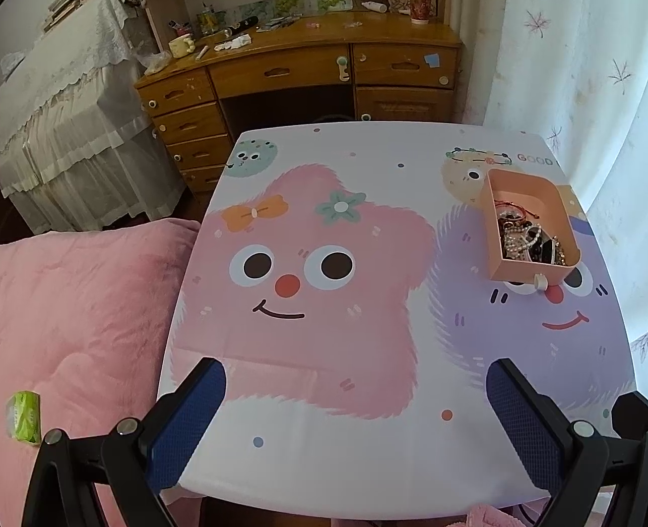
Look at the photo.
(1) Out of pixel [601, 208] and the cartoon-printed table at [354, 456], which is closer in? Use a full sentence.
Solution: Of pixel [601, 208] and the cartoon-printed table at [354, 456], the one in front from the camera's view is the cartoon-printed table at [354, 456].
